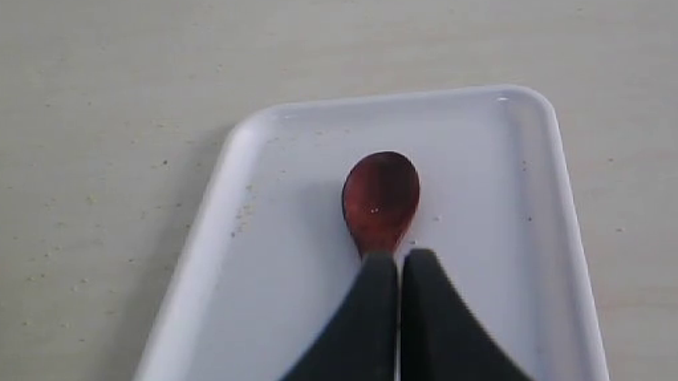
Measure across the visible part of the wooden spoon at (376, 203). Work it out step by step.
True span: about 3.9 cm
Edge pixels: (343, 207), (418, 200)
Span in pixels = sqrt((418 - 343)^2 + (207 - 200)^2) = 75 px
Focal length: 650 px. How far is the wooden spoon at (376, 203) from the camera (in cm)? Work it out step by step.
Depth = focal length * true span / span in pixels = 650 * 3.9 / 75 = 33.8 cm
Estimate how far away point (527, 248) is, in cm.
31.5
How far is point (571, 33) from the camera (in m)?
0.443
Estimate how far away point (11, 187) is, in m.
0.412
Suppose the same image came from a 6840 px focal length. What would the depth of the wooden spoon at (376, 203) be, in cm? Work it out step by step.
Depth = focal length * true span / span in pixels = 6840 * 3.9 / 75 = 355.7 cm
